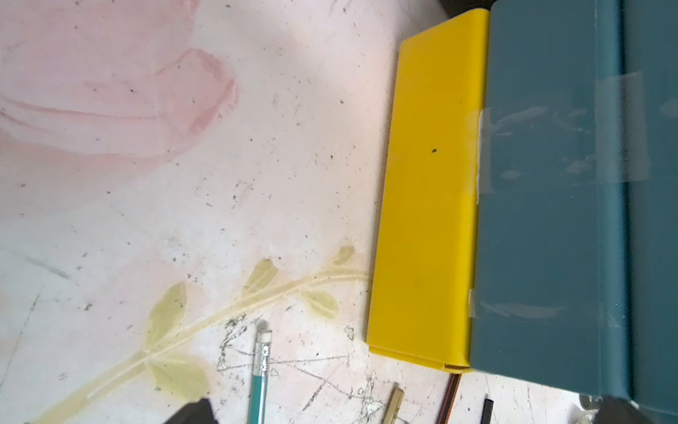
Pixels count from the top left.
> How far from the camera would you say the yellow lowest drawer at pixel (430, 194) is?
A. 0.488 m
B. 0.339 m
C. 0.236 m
C
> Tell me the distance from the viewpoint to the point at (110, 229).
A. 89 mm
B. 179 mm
B
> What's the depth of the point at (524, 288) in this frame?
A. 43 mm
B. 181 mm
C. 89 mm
B
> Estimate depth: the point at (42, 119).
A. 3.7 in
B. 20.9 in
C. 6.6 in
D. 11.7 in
C
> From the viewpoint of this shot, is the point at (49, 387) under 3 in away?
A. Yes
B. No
B
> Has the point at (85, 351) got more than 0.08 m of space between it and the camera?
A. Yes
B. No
A
